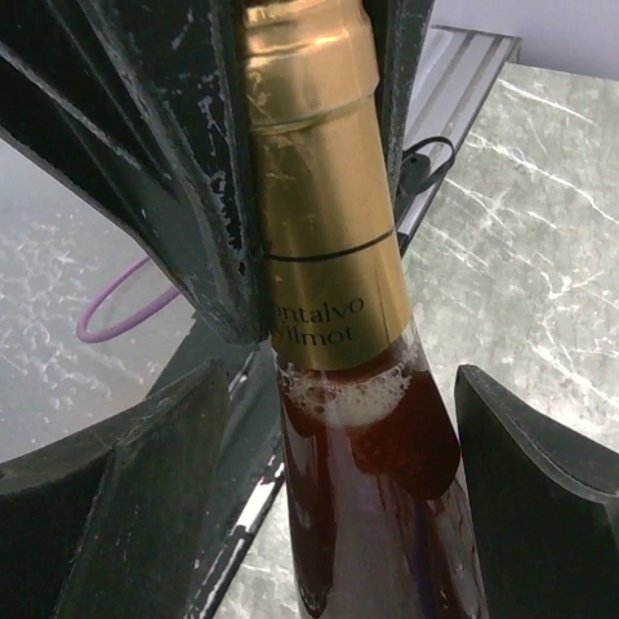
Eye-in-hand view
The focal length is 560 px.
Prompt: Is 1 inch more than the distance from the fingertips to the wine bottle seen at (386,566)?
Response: no

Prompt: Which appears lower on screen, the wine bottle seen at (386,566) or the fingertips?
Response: the wine bottle seen at (386,566)

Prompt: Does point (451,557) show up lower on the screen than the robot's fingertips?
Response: yes

